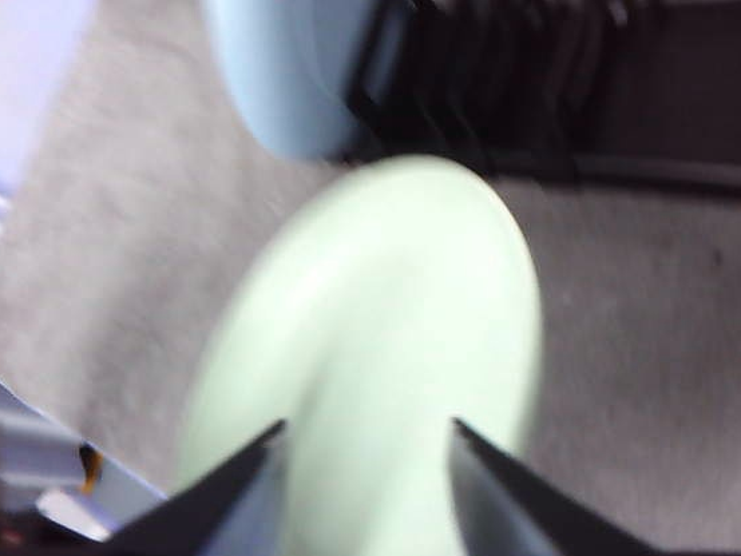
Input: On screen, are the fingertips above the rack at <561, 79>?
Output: no
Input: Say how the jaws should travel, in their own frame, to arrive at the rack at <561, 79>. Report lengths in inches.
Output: right: 4 inches, up: 3 inches, forward: 8 inches
